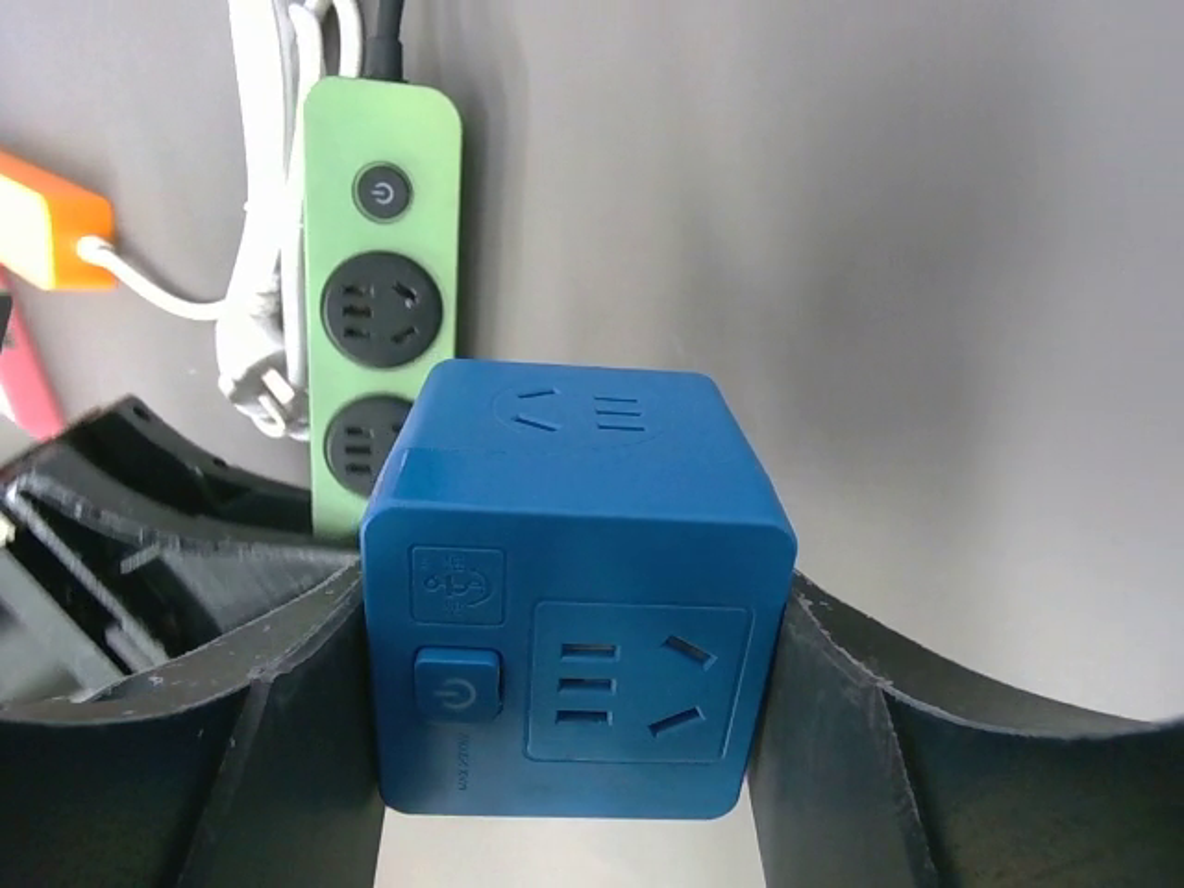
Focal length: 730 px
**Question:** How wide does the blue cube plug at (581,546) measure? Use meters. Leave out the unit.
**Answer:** 0.057

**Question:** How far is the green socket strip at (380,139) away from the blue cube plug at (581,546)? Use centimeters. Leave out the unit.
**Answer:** 16.5

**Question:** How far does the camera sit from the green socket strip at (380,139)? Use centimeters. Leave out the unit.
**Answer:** 20.9

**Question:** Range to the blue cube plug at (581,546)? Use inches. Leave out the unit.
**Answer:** 3.7

